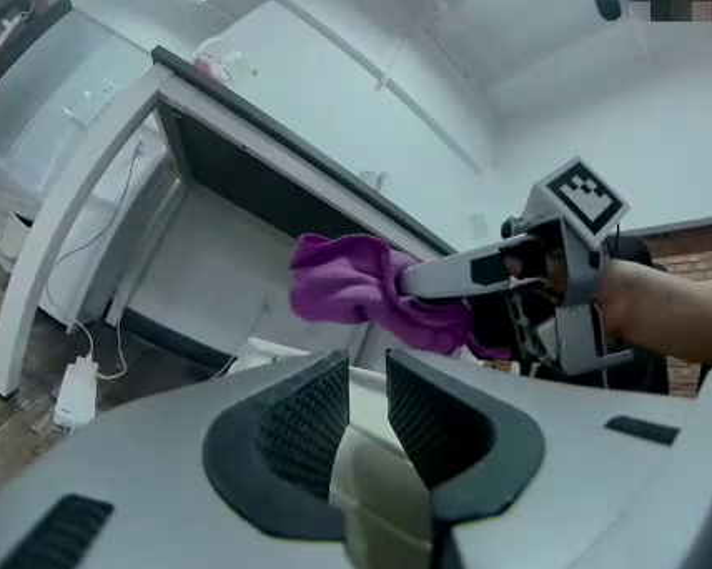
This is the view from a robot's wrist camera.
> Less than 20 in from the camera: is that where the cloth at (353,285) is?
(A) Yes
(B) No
A
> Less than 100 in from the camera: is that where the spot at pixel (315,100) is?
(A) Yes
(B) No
A
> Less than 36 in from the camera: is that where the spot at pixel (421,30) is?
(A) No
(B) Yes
A
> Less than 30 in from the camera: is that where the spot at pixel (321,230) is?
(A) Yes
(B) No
B
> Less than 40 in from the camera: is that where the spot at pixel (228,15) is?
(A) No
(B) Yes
A
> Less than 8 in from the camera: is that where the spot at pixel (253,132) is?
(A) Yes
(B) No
B
